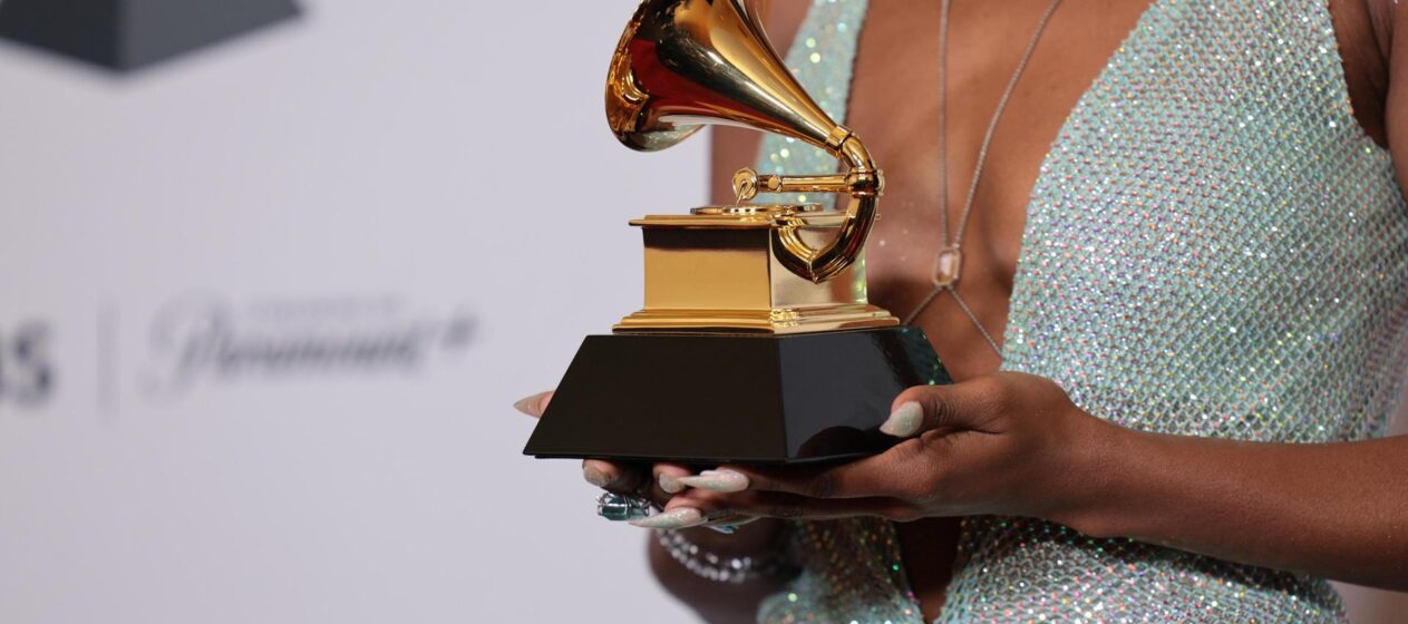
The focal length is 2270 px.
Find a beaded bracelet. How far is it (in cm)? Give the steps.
Pixel: (724, 564)
Endpoints: (660, 545), (793, 571)
Size in pixels = √((793 − 660)² + (571 − 545)²) = 136 px
Physical size ≈ 5.8 cm
Distance from the camera = focal length × physical size ÷ size in pixels = 2270 × 5.8 ÷ 136 = 96.8 cm
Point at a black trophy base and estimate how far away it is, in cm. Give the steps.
Pixel: (735, 395)
Endpoints: (541, 420), (947, 378)
Size in pixels = √((947 − 541)² + (420 − 378)²) = 408 px
Physical size ≈ 13.6 cm
Distance from the camera = focal length × physical size ÷ size in pixels = 2270 × 13.6 ÷ 408 = 75.7 cm
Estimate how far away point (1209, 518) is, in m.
0.80
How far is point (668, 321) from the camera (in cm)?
78.4
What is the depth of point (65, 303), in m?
1.46
